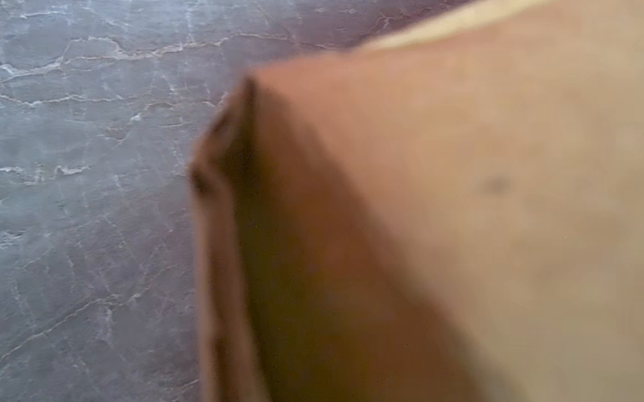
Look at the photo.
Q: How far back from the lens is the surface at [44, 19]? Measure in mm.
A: 191 mm
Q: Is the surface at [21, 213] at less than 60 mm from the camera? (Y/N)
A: N
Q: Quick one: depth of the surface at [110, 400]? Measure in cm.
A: 14.1 cm
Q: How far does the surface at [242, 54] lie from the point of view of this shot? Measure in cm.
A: 22.7 cm
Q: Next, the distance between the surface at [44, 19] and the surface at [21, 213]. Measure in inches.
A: 4.5 in
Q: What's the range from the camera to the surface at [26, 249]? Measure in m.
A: 0.148 m
